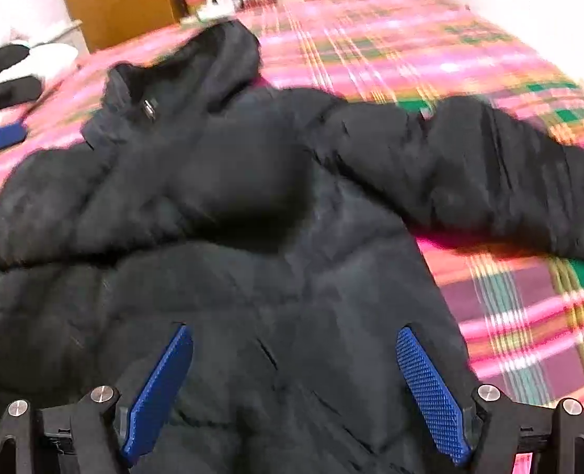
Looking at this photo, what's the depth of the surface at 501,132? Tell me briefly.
About 25.2 cm.
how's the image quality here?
It's brightly lit but a bit soft, with smeared detail in places.
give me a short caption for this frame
Black puffer jacket on plaid fabric
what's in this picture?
A black quilted jacket lies spread out on a colourful plaid cloth, with blue-padded gripper fingers at the bottom edge.
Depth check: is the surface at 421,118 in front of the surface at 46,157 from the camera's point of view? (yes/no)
yes
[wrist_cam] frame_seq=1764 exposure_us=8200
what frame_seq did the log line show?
1764
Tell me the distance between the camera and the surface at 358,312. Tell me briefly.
That's 19.6 cm.
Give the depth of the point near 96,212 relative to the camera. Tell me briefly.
About 29.5 cm from the camera.
